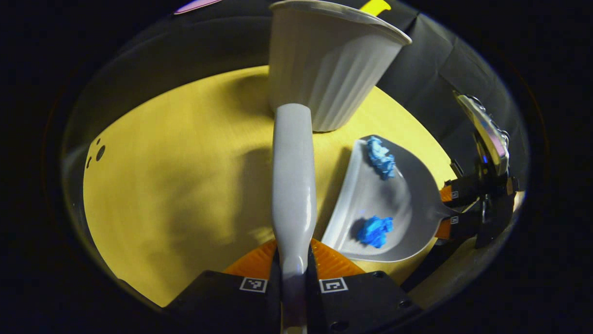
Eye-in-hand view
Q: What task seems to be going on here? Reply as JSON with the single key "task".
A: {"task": "clearing up crumpled blue scraps and probably tipping them into a container"}
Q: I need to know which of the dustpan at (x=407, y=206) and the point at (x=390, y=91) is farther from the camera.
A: Of the dustpan at (x=407, y=206) and the point at (x=390, y=91), the more remote from the camera is the point at (x=390, y=91).
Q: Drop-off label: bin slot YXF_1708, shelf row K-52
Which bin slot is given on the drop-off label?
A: The bin slot given is YXF_1708.
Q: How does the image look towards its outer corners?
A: Very dark, almost black
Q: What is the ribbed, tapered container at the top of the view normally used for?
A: Holding rubbish
